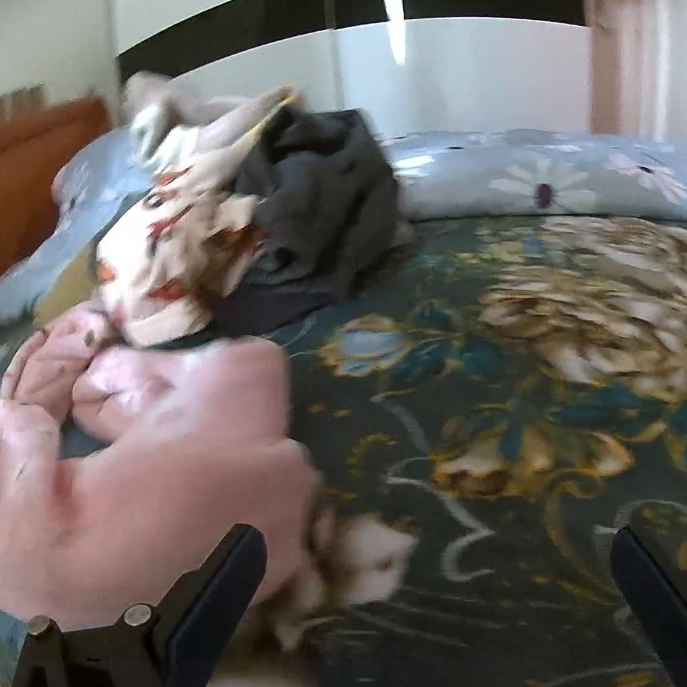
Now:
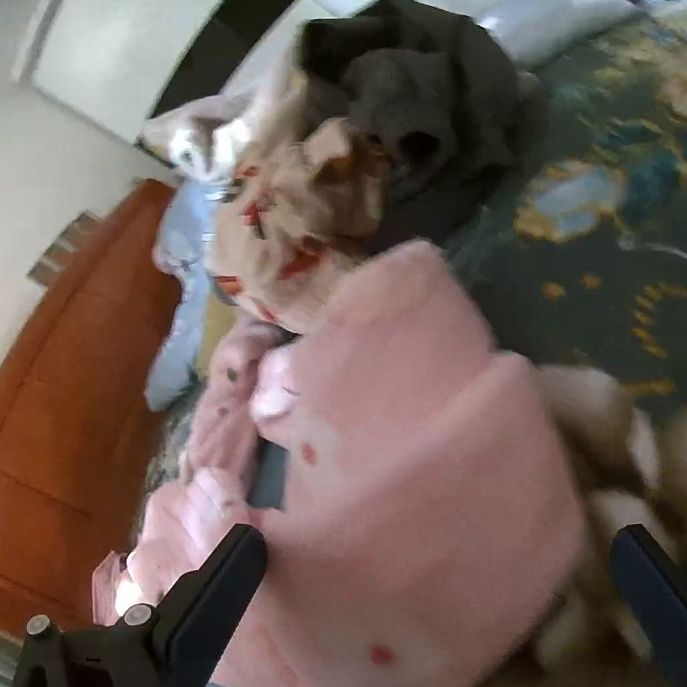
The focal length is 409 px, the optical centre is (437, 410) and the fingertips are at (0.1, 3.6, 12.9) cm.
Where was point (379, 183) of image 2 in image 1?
[248, 265]
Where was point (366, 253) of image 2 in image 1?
[210, 310]
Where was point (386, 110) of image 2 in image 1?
[281, 223]
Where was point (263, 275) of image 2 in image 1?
[137, 288]
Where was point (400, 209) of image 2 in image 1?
[249, 291]
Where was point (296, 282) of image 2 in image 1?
[154, 307]
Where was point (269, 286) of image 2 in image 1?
[136, 299]
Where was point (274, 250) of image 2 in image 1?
[153, 273]
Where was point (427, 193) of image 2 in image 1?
[275, 291]
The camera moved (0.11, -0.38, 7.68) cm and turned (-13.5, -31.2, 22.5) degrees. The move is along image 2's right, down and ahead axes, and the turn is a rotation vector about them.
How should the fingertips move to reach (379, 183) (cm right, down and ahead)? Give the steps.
In image 1: (248, 265)
Lens distortion: too large to triangulate
Estimated depth ≈ 24.7 cm
Right of the camera ≈ -3.9 cm
Down from the camera ≈ -15.6 cm
From the fingertips = (right, down, depth) − fingertips = (-3.9, -15.6, 24.7) − (0.1, 3.6, 12.9) = (-4.0, -19.2, 11.8) cm
Would closing now pinch that exact spot? no
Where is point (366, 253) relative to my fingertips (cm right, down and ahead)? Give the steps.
In image 1: (210, 310)
Lens distortion: too large to triangulate
Estimated depth ≈ 26.7 cm
Right of the camera ≈ -4.9 cm
Down from the camera ≈ -11.0 cm
From the fingertips = (right, down, depth) − fingertips = (-4.9, -11.0, 26.7) − (0.1, 3.6, 12.9) = (-5.0, -14.6, 13.8) cm
Would closing now pinch that exact spot? no
